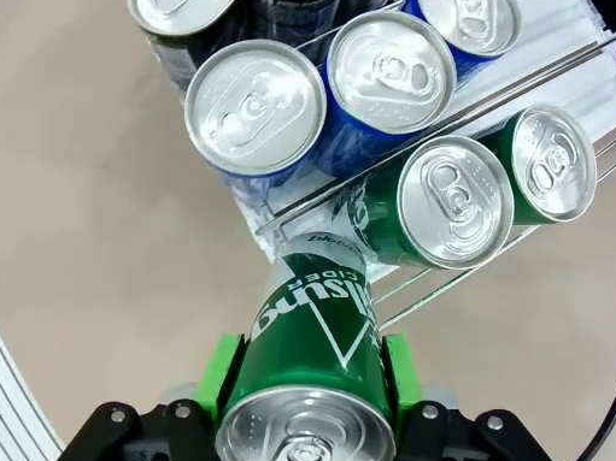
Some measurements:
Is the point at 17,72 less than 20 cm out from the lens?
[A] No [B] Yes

A

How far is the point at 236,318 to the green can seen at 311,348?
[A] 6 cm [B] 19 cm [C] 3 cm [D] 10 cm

B

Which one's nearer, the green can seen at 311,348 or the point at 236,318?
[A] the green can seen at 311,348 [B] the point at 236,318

A

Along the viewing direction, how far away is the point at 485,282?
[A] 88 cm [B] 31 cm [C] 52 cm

B

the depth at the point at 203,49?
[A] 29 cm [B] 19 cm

B

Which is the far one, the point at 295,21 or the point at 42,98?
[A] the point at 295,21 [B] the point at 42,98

B

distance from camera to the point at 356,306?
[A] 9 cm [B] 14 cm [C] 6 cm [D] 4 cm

B

